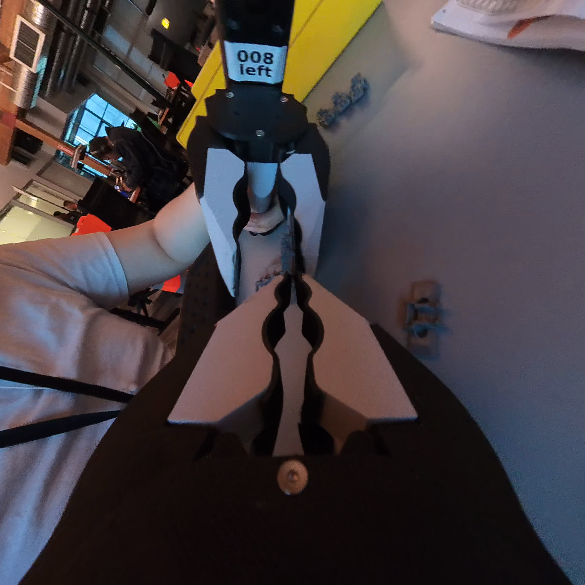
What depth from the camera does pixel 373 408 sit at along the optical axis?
65mm

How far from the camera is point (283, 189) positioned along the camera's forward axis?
182mm

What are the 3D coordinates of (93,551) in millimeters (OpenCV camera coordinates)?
(-32, 42, 41)

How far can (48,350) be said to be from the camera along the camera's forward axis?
11.45 inches

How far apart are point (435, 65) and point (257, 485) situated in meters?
0.271

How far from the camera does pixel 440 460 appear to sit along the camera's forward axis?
0.055 meters

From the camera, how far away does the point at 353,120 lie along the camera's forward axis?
24.4 centimetres

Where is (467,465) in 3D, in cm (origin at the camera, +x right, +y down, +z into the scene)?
(3.8, 3.7, 5.4)

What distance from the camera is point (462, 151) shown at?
0.148 meters

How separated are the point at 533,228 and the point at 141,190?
11.187 ft

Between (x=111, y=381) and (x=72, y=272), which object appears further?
(x=72, y=272)

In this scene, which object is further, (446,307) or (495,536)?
(446,307)

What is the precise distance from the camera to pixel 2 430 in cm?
23.9

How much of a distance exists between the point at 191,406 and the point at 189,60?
2041mm

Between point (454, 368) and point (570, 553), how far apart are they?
59 mm

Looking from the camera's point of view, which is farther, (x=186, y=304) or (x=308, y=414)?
(x=186, y=304)

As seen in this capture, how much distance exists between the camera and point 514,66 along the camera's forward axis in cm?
14.5

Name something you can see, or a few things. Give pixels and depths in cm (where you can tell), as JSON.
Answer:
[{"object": "black perforated strip", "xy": [199, 289], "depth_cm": 31.2}, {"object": "short chain", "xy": [344, 101]}, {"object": "yellow box", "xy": [305, 57], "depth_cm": 31.3}, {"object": "booklet", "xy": [522, 23], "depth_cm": 14.6}]
